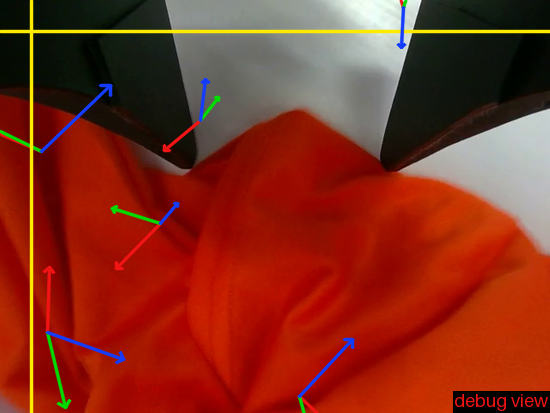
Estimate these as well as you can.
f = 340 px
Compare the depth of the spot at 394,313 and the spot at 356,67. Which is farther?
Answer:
spot at 356,67
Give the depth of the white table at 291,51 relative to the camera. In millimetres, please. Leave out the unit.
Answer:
148
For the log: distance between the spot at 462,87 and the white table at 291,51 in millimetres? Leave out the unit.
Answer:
83
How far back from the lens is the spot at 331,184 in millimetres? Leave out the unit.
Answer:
140
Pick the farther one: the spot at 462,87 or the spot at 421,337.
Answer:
spot at 421,337
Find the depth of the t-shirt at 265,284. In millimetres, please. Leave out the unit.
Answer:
129
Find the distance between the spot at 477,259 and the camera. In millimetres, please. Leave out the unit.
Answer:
136
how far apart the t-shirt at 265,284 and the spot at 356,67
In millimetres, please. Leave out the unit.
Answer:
102
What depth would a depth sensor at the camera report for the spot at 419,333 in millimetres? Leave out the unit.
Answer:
127
